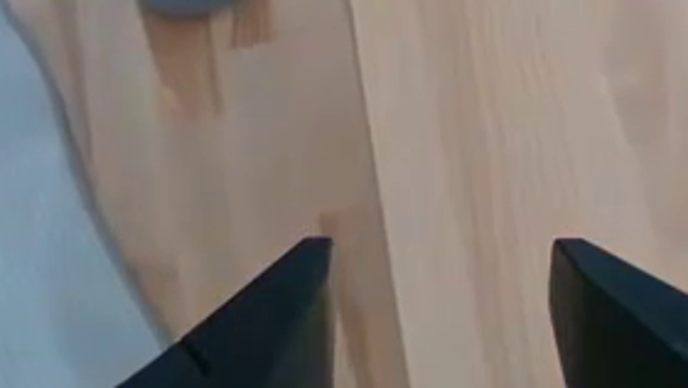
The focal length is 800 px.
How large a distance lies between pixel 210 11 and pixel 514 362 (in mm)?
339

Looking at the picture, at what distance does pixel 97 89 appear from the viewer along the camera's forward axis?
0.534 meters

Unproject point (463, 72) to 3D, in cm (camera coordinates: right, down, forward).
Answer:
(5.6, -5.8, 37.2)

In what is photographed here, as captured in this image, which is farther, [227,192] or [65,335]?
[227,192]

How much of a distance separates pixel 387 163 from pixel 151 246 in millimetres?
200

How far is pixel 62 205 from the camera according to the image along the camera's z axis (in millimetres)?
493

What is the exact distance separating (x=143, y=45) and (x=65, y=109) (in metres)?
0.067

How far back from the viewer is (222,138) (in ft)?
1.711

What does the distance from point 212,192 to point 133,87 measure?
0.308 feet

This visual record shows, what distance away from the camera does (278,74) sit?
1.764ft

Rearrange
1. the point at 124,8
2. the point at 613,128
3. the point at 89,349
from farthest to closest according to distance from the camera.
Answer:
1. the point at 124,8
2. the point at 89,349
3. the point at 613,128

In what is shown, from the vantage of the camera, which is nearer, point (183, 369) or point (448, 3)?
point (183, 369)

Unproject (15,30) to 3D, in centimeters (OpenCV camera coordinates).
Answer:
(-21.9, -11.0, 54.0)

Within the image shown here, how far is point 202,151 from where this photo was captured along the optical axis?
1.699 feet

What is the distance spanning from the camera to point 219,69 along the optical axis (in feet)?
1.769

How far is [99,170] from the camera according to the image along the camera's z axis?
0.513 m

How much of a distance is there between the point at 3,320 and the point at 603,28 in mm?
361

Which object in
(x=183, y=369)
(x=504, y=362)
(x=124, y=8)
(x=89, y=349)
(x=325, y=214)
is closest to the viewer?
(x=183, y=369)

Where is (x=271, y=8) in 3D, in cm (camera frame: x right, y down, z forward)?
(-5.0, -13.0, 55.6)

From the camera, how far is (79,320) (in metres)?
0.465

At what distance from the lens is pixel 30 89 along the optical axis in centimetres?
52.4

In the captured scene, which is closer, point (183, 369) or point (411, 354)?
point (183, 369)

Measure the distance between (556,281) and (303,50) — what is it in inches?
17.84
